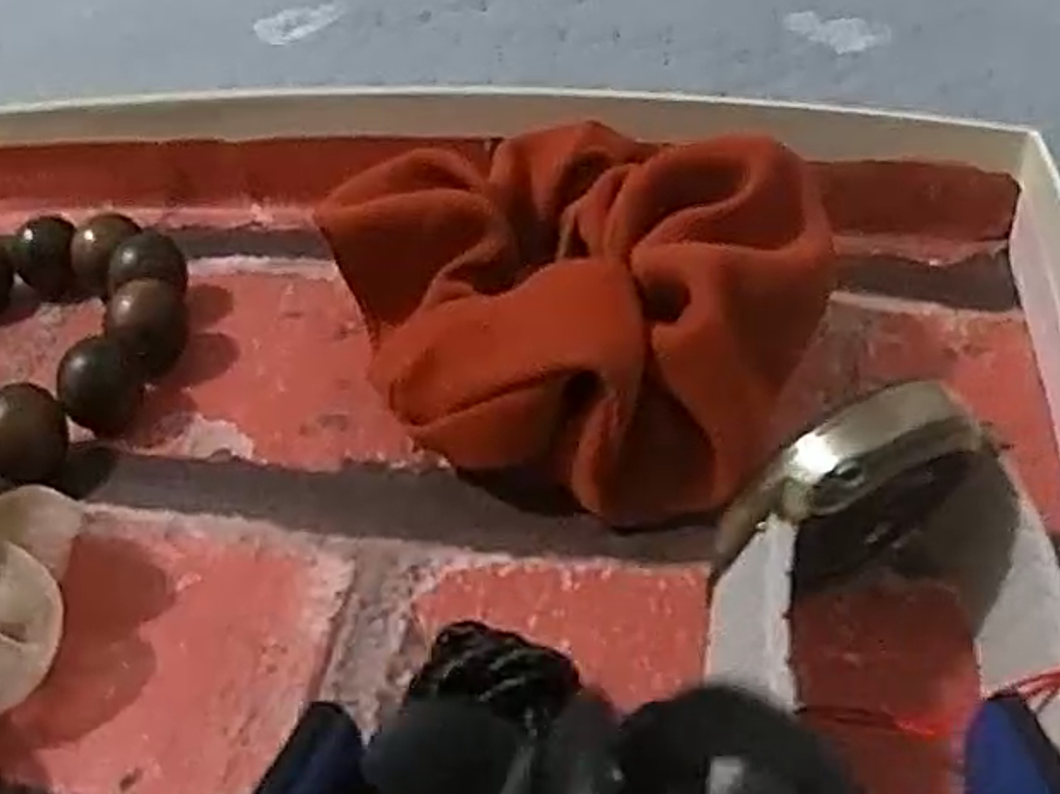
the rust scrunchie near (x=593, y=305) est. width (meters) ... 0.084
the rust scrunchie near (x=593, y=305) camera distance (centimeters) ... 16.8
